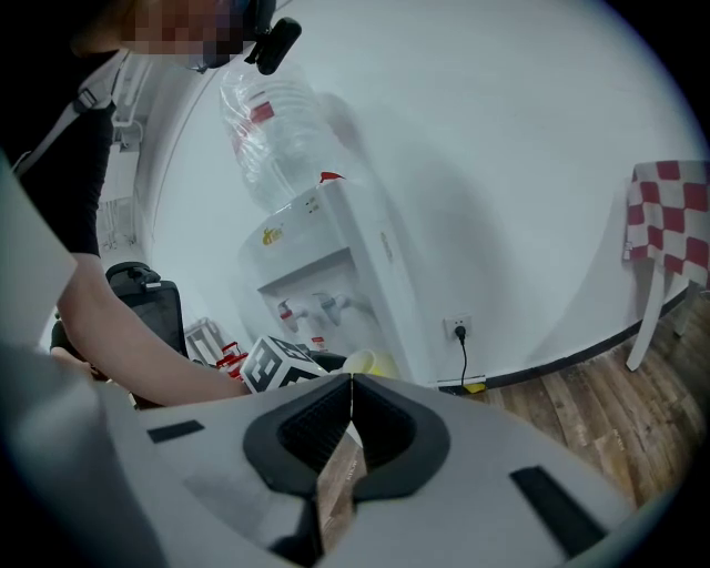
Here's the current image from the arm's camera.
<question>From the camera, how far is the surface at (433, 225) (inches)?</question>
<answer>15.9</answer>
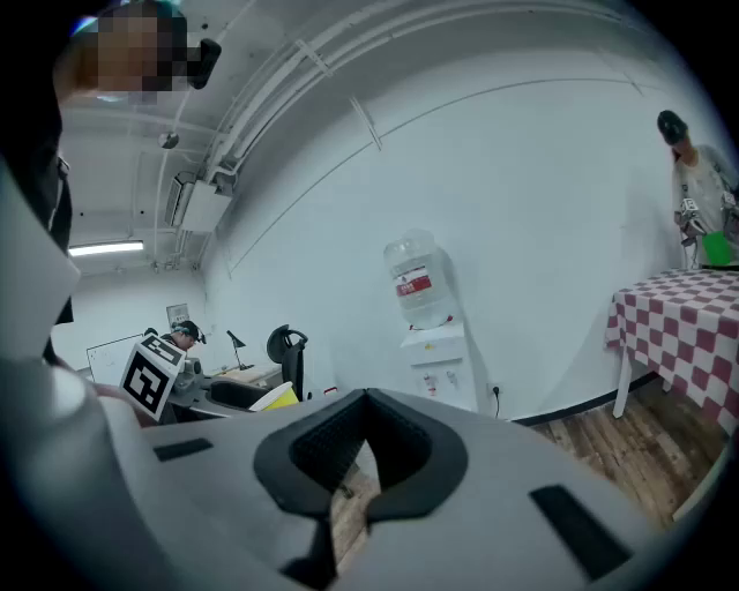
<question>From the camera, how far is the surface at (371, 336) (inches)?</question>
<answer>44.5</answer>
